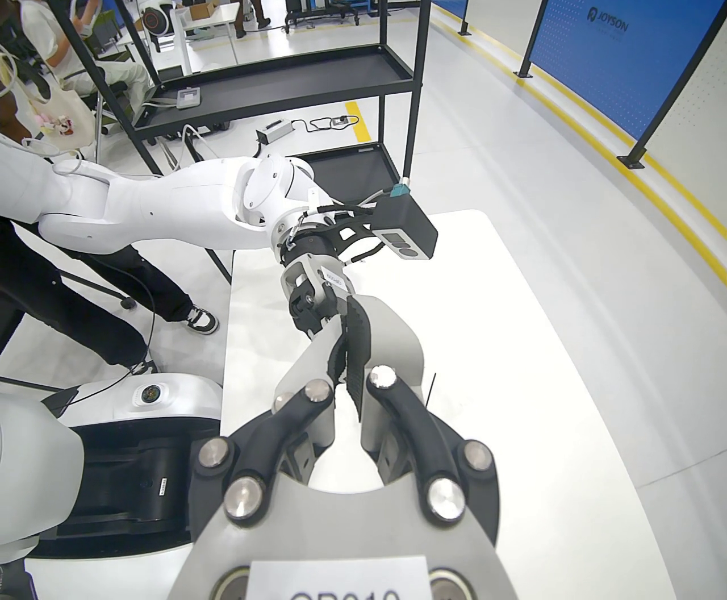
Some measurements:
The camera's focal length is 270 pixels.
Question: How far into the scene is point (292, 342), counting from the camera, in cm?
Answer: Depth: 48.8 centimetres.

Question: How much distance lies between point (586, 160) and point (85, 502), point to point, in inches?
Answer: They're about 95.0 inches apart.

